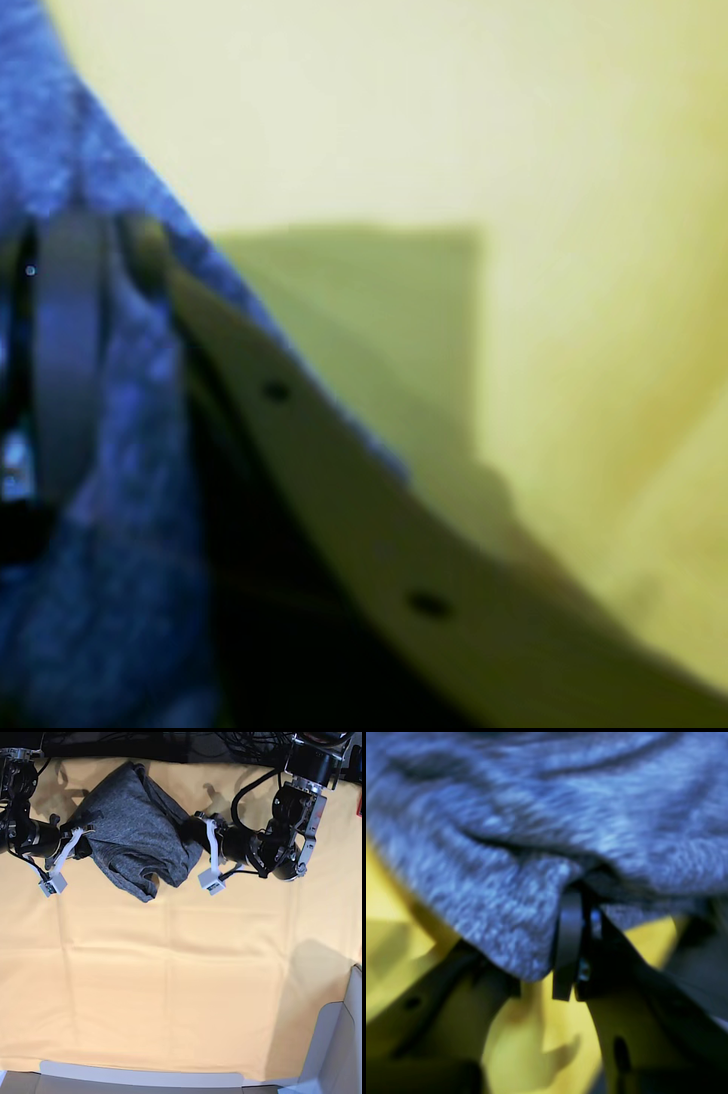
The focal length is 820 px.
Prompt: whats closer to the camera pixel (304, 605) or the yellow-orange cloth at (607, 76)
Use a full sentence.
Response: For pixel (304, 605) versus the yellow-orange cloth at (607, 76), closer to the camera is pixel (304, 605).

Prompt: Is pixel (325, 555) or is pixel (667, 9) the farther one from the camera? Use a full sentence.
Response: Of pixel (325, 555) and pixel (667, 9), the one farther from the camera is pixel (667, 9).

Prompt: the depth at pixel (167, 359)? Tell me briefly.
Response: The depth at pixel (167, 359) is 3.8 inches.

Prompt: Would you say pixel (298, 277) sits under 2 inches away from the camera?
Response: No

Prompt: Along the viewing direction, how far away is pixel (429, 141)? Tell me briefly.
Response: From the lens, pixel (429, 141) is about 4.5 inches away.

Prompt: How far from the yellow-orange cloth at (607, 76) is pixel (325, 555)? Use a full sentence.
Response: The 3D distance between pixel (325, 555) and the yellow-orange cloth at (607, 76) comes to 3.0 inches.

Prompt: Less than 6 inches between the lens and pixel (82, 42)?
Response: Yes

